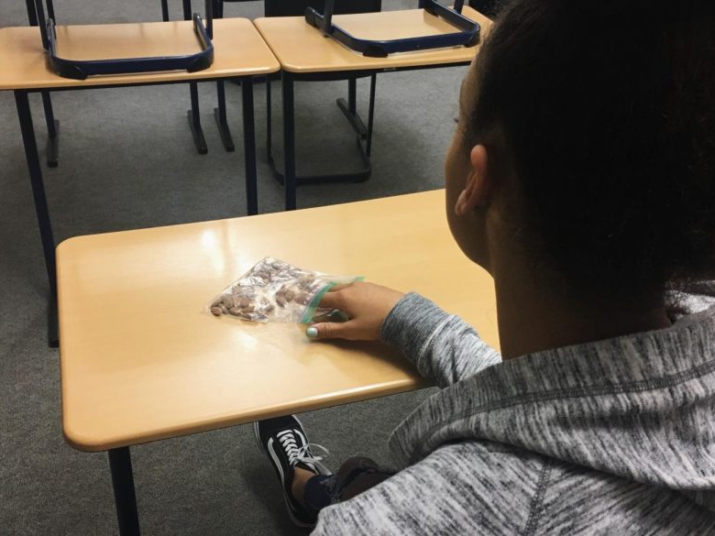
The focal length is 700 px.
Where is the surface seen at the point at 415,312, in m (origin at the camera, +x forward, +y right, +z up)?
(1.02, 0.08, -0.07)

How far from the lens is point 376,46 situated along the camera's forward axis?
201 cm

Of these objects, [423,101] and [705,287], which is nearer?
[705,287]

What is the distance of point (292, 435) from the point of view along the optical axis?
1.70m

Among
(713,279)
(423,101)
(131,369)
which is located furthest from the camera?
(423,101)

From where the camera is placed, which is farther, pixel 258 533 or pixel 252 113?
pixel 252 113

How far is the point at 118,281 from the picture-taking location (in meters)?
1.16

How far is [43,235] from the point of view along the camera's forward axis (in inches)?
82.6

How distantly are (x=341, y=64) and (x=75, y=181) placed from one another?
4.52 ft

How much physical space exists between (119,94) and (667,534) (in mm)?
3462

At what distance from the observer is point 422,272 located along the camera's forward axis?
1.22m

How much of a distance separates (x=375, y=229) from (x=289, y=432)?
0.64m

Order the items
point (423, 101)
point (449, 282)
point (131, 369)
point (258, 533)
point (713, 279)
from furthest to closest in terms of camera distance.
1. point (423, 101)
2. point (258, 533)
3. point (449, 282)
4. point (131, 369)
5. point (713, 279)

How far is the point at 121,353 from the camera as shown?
1.01 m

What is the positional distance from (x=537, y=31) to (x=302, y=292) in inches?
26.7

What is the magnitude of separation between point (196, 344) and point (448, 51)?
1398 millimetres

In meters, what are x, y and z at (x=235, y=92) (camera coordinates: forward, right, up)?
(3.59, -0.62, 0.89)

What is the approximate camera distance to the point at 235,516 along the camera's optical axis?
5.25 ft

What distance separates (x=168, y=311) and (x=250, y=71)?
3.32 feet

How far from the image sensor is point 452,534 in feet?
1.83

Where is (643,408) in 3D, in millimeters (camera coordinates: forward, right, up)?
(532, 219, -107)

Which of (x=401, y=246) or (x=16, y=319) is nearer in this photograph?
(x=401, y=246)

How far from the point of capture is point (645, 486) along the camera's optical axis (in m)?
0.53
